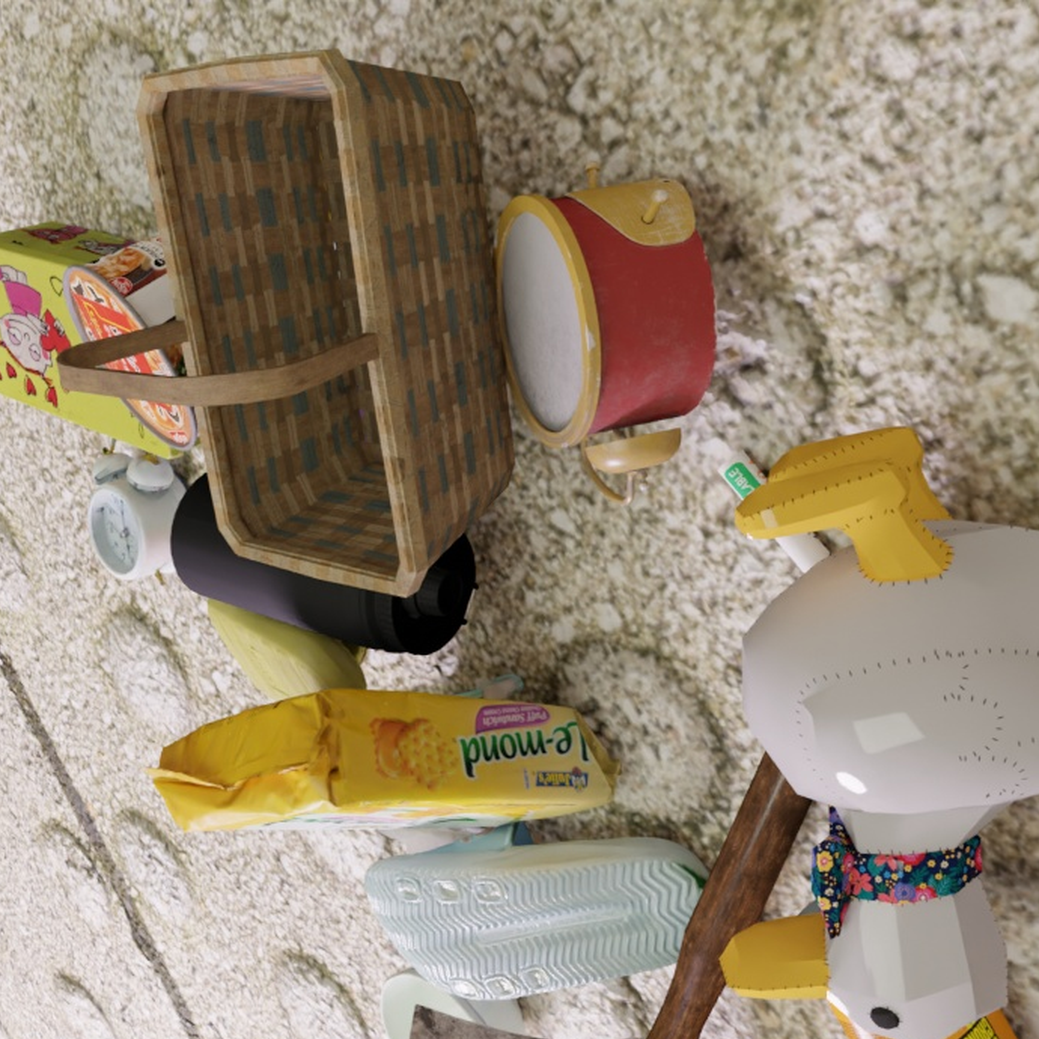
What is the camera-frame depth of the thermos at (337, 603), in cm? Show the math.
Edges: (170, 535), (469, 605)
Real span parallel to the image plane ≈ 18.4 cm
Apparent span = √((469 − 170)² + (605 − 535)²) = 307 px
Focal length ≈ 1380 px
Depth = focal length × real span ÷ apparent span = 1380 × 18.4 ÷ 307 = 82.7 cm
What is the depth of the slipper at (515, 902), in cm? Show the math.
Edges: (386, 936), (706, 869)
Real span parallel to the image plane ≈ 20.6 cm
Apparent span = √((706 − 386)² + (936 − 869)²) = 327 px
Depth = focal length × real span ÷ apparent span = 1380 × 20.6 ÷ 327 = 86.9 cm
